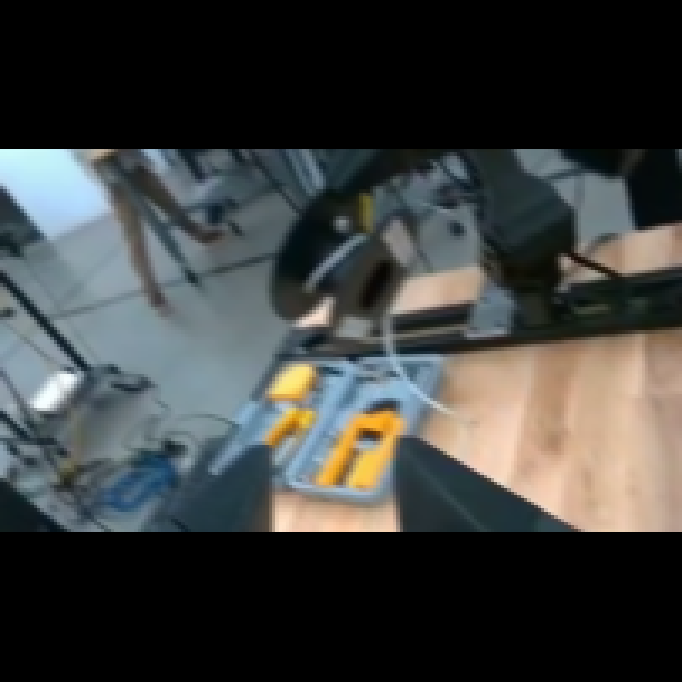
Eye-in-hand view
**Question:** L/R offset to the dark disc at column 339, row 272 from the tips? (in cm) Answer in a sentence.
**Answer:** With respect to the gripper tips, the lateral displacement of the dark disc at column 339, row 272 is 1.5 cm to the right.

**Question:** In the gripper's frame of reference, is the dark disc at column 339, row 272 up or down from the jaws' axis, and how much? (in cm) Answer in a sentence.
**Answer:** For the arm to point straight at the dark disc at column 339, row 272, its up/down shift in the gripper's own frame is 1.3 cm up.

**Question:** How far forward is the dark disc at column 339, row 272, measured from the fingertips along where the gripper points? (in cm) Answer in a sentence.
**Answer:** To be level with the dark disc at column 339, row 272, the gripper must still advance 14.1 cm.

